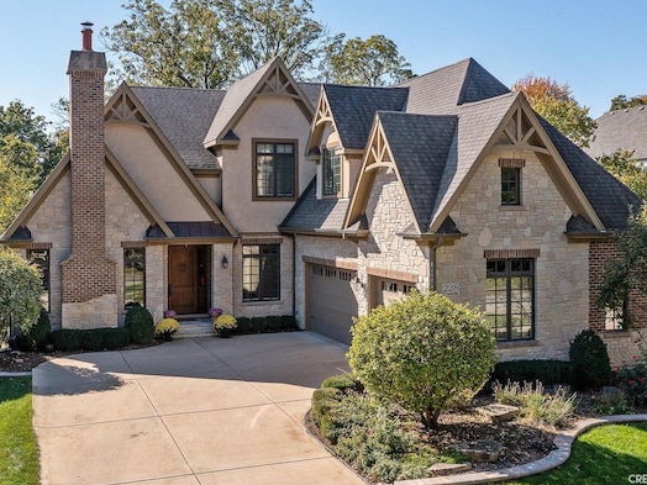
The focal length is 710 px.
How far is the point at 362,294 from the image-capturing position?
1830cm

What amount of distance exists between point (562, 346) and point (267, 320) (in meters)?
9.74

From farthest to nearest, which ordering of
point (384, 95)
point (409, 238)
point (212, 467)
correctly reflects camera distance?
point (384, 95), point (409, 238), point (212, 467)

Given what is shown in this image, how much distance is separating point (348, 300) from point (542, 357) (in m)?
5.62

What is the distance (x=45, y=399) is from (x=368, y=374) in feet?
22.7

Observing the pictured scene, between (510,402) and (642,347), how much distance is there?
198 inches

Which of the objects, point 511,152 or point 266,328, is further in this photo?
point 266,328

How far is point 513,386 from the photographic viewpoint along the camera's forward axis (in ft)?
47.2

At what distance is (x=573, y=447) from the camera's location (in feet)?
37.4

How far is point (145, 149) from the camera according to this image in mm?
21689

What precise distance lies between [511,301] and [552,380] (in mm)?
1888

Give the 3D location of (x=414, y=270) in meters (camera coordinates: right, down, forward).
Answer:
(2.00, 0.62, 15.55)

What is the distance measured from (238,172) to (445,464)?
14430mm

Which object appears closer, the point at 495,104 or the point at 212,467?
the point at 212,467

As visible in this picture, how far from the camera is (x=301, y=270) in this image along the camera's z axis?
2254 centimetres

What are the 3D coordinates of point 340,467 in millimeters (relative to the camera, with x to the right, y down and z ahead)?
(254, 3421, 10787)

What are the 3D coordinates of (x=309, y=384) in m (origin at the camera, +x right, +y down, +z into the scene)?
(-0.31, 3.13, 15.62)

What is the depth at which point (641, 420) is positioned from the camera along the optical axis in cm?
1288

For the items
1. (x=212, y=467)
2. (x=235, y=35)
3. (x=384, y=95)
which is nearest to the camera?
(x=212, y=467)

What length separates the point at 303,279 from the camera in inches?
882

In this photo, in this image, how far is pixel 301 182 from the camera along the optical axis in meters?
23.4

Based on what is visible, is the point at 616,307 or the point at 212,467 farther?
the point at 616,307

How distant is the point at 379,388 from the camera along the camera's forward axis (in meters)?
11.6
